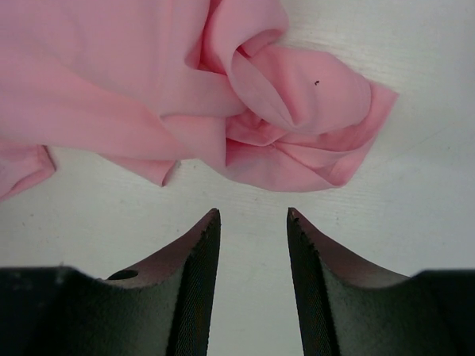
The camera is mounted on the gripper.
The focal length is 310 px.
### Is the gripper currently to the right of the pink fabric @ x=149, y=72, so that it must move left?
Yep.

### Would moving the gripper 300 mm in its pointing direction leave it still before the pink fabric @ x=149, y=72?
Nope.

